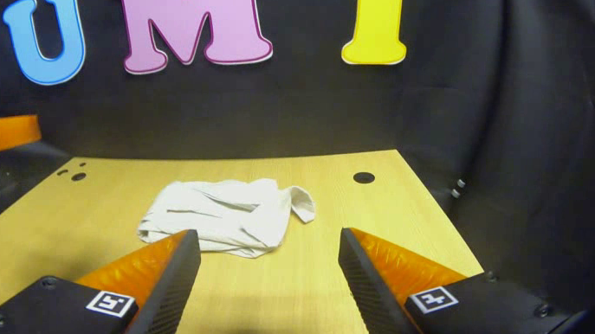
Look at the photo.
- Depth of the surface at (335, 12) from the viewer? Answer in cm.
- Its depth is about 48.8 centimeters.
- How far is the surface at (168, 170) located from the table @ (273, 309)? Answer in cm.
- Somewhere around 54.7 centimeters.
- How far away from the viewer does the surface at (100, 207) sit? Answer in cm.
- About 58.1 centimeters from the camera.
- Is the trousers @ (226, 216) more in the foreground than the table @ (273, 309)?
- No.
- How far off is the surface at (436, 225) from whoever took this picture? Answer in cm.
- It's roughly 51.2 centimeters from the lens.
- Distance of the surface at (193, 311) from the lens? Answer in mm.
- Close to 369 millimeters.
